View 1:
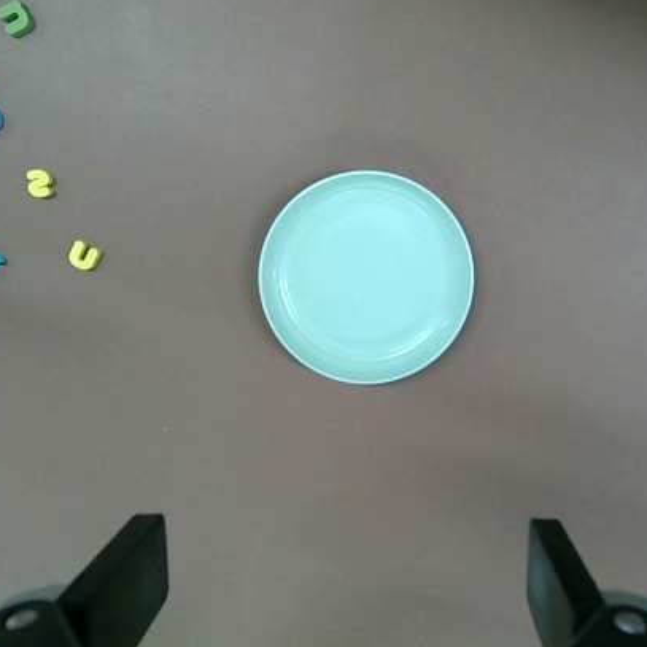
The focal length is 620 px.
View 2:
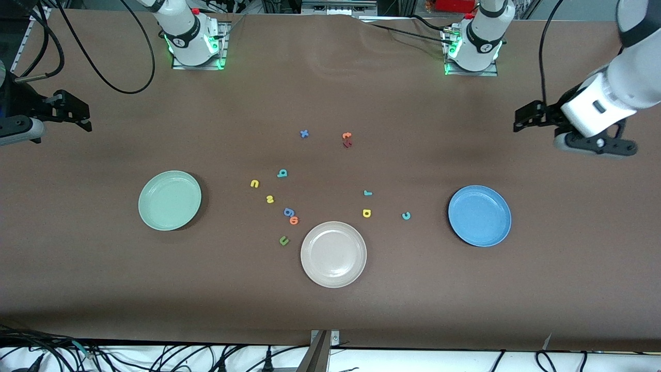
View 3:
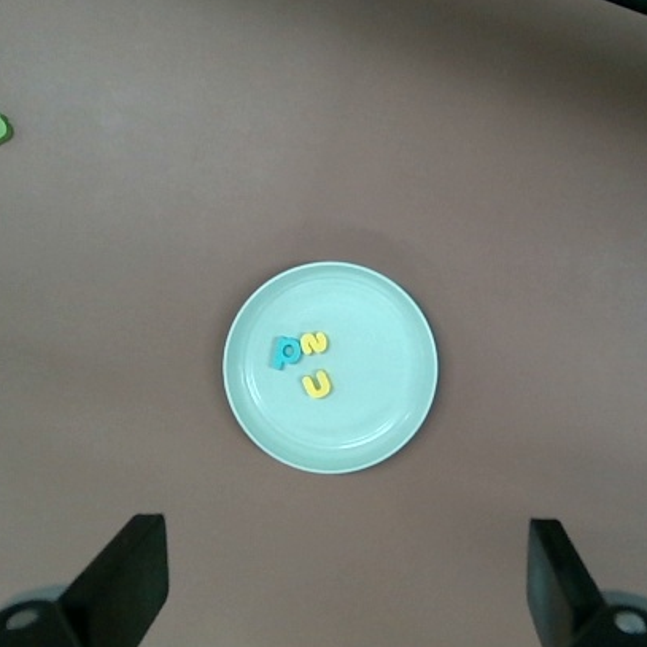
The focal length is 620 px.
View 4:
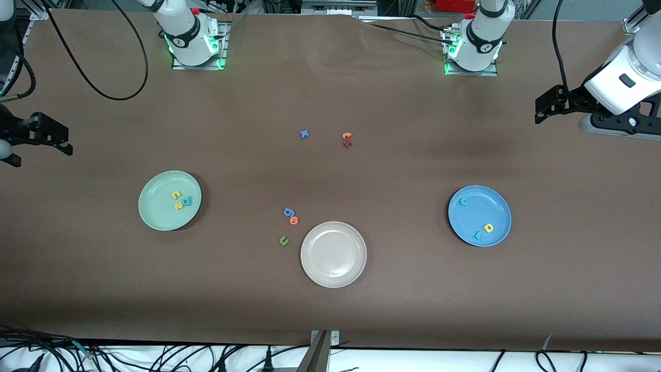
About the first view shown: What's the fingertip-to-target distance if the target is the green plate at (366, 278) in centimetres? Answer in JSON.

{"estimate_cm": 43.4}

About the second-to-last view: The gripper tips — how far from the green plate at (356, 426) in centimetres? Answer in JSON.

{"estimate_cm": 43.4}

